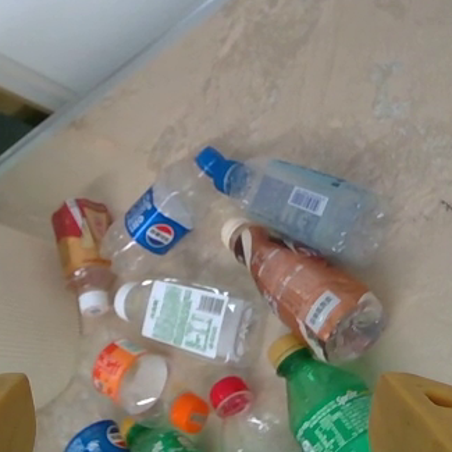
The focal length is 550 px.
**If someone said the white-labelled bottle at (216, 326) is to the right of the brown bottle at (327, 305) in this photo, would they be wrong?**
Yes.

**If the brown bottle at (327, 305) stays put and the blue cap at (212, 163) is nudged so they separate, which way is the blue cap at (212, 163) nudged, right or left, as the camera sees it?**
Left.

